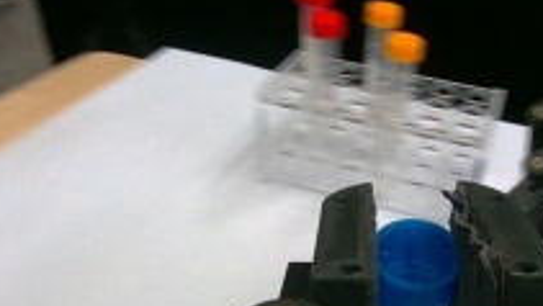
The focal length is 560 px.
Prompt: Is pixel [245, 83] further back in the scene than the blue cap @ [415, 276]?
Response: Yes.

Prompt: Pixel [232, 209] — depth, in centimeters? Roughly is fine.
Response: About 39 cm.

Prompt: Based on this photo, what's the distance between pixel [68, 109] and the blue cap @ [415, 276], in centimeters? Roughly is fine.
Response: About 47 cm.

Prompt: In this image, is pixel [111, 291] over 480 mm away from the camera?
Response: No.

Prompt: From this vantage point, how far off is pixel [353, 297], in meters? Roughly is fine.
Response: About 0.07 m.

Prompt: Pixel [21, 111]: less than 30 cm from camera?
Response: No.

